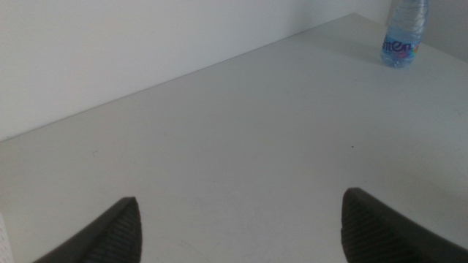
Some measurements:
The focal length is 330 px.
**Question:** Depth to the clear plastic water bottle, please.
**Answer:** approx. 614 millimeters

